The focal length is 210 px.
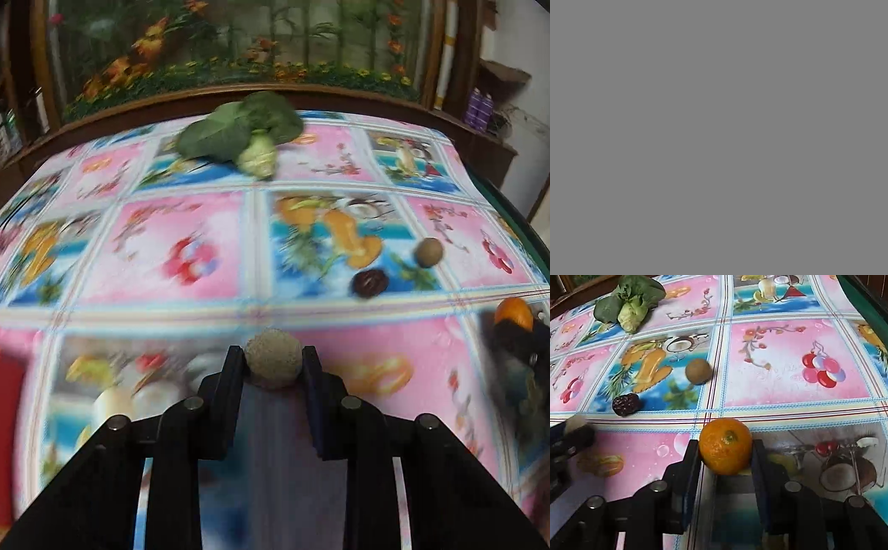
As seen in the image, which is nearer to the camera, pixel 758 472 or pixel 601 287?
pixel 758 472

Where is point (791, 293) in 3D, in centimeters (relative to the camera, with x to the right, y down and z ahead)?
(10.6, -16.9, 26.1)

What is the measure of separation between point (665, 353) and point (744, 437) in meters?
0.159

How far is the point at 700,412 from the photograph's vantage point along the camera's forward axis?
0.545 feet

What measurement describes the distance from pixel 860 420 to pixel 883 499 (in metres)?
0.061

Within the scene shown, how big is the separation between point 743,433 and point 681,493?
4.8cm

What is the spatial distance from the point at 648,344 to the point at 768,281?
7.95 inches

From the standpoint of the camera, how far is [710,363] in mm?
201

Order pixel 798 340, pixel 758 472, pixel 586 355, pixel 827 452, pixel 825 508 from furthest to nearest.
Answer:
pixel 586 355, pixel 798 340, pixel 827 452, pixel 758 472, pixel 825 508

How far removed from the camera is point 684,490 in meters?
0.076

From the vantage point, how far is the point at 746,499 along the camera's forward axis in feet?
0.392

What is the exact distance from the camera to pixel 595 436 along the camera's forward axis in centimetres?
17.1

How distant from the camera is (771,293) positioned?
27.0cm

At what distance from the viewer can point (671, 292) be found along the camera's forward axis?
0.316 m

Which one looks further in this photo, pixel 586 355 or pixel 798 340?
pixel 586 355

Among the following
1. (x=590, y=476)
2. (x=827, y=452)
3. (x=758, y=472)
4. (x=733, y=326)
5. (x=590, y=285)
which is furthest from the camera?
(x=590, y=285)

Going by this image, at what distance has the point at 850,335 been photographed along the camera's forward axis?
0.189m

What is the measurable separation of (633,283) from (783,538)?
0.342 m

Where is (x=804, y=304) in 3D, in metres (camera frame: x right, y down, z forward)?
(0.114, -0.140, 0.242)

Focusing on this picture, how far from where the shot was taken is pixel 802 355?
18.3 cm

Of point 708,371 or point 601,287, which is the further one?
point 601,287

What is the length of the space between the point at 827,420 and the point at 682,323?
0.213 meters

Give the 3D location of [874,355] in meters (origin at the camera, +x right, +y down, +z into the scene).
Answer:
(0.153, -0.052, 0.165)
